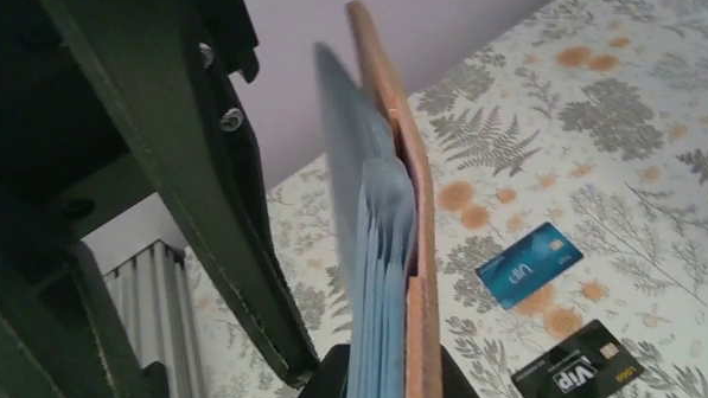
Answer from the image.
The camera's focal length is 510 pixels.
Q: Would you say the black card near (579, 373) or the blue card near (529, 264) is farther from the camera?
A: The blue card.
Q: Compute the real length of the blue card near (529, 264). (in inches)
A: 3.4 in.
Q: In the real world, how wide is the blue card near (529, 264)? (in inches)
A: 1.9 in.
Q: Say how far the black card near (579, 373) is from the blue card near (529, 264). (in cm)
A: 10.7 cm.
